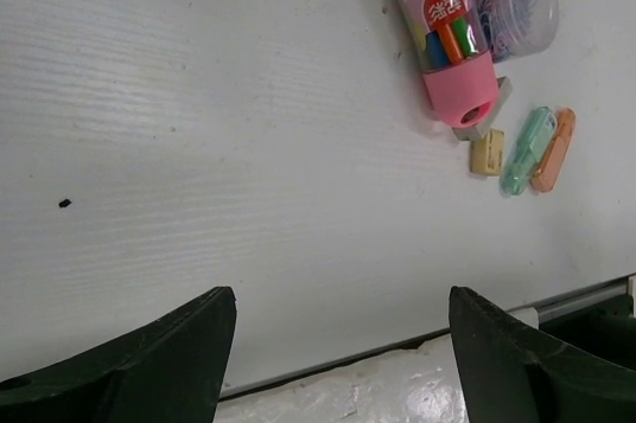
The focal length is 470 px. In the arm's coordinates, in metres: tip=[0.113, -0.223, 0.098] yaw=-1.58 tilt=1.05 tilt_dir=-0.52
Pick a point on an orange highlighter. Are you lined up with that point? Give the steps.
Orange highlighter: at (545, 179)
Spot straight below the gripper: (218, 276)
Error right in the image ≈ 0.275 m
Error up in the image ≈ 0.062 m
Image right, in the arm's axes = (cos(yaw), sin(yaw)) = (cos(-1.58), sin(-1.58)) = (-0.009, -1.000)
Image up, in the arm's axes = (-sin(yaw), cos(yaw)) = (1.000, -0.009)
Move = error right × image right + error up × image up = 0.275 × (-0.009, -1.000) + 0.062 × (1.000, -0.009) = (0.060, -0.276) m
Goal = tip + move = (0.113, -0.223) + (0.060, -0.276) = (0.173, -0.499) m
Distance to move = √(0.060² + (-0.276)²) = 0.282 m
Lined up (within 0.02 m)? 0.282 ≥ 0.02, so no
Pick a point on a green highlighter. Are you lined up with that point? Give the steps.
Green highlighter: at (534, 141)
Spot straight below the gripper: (218, 276)
Error right in the image ≈ 0.259 m
Error up in the image ≈ 0.091 m
Image right, in the arm's axes = (cos(yaw), sin(yaw)) = (cos(-1.58), sin(-1.58)) = (-0.009, -1.000)
Image up, in the arm's axes = (-sin(yaw), cos(yaw)) = (1.000, -0.009)
Move = error right × image right + error up × image up = 0.259 × (-0.009, -1.000) + 0.091 × (1.000, -0.009) = (0.089, -0.260) m
Goal = tip + move = (0.113, -0.223) + (0.089, -0.260) = (0.202, -0.483) m
Distance to move = √(0.089² + (-0.260)²) = 0.275 m
Lined up (within 0.02 m)? 0.275 ≥ 0.02, so no
